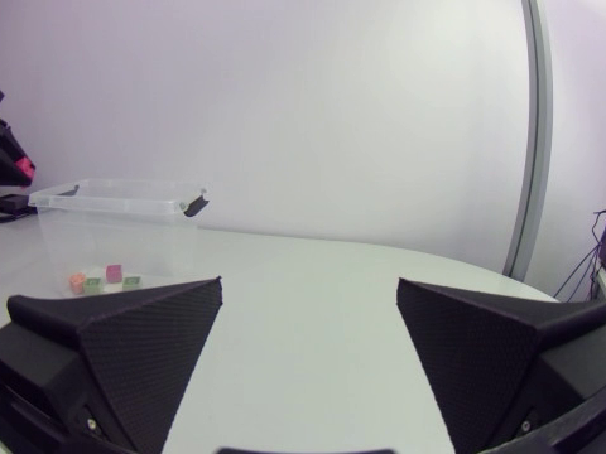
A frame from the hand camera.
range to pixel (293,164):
0.760 m.
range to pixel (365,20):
0.633 m.
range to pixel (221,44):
0.662 m.
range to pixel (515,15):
0.574 m.
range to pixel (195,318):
0.082 m.
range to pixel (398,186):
0.770 m.
